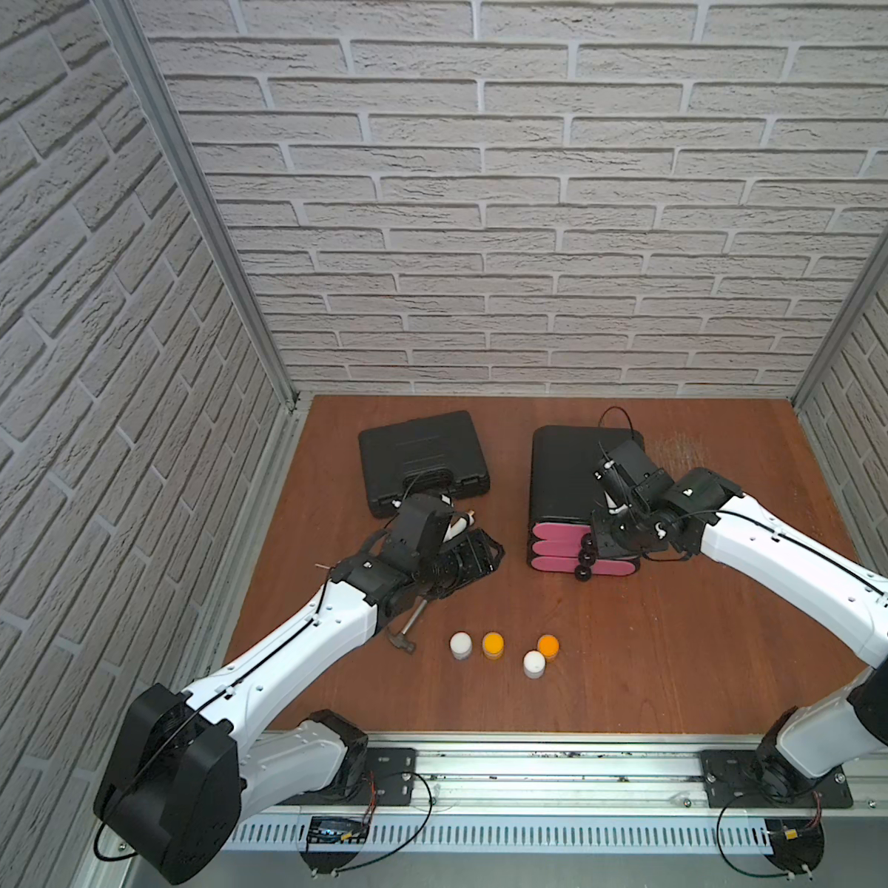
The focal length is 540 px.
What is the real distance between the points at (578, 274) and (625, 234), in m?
0.113
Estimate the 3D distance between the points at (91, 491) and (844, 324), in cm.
130.2
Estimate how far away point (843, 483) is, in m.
1.113
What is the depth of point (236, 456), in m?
1.050
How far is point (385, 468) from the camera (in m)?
1.033
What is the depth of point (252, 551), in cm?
100.7
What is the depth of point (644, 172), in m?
0.881
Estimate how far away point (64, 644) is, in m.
0.652
